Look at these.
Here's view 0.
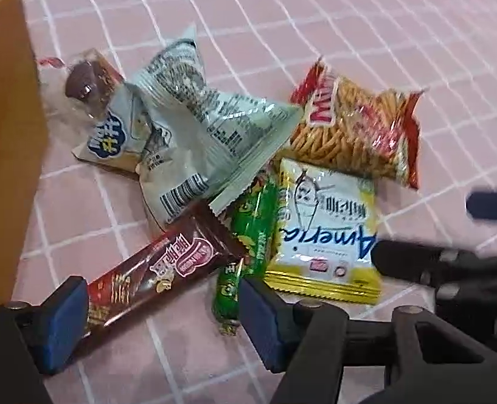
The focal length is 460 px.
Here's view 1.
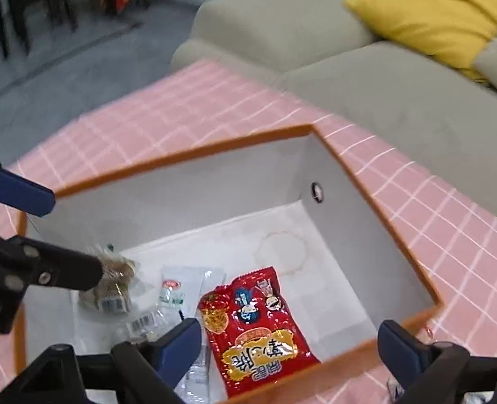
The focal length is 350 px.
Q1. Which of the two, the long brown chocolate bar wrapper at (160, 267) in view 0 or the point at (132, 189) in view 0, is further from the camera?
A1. point at (132, 189) in view 0

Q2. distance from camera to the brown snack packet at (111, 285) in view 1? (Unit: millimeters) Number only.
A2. 308

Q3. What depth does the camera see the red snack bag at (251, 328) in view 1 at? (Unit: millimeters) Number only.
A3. 284

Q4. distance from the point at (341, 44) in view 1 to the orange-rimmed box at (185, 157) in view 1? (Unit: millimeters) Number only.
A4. 626

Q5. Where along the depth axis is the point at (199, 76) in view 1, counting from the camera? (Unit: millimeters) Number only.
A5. 627

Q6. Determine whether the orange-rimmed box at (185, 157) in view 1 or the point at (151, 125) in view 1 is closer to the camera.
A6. orange-rimmed box at (185, 157) in view 1

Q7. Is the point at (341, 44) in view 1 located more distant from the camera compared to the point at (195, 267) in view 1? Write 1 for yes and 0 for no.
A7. 1

